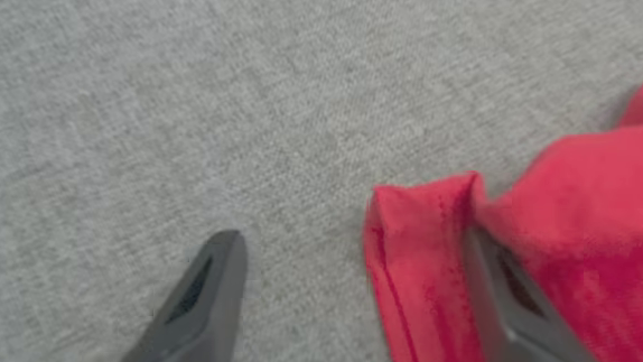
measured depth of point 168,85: 120 millimetres.
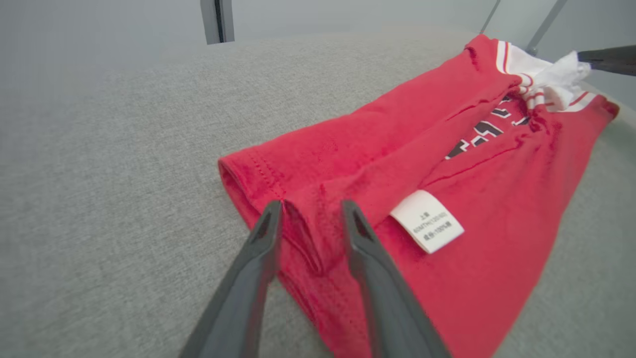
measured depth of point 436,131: 183 millimetres.
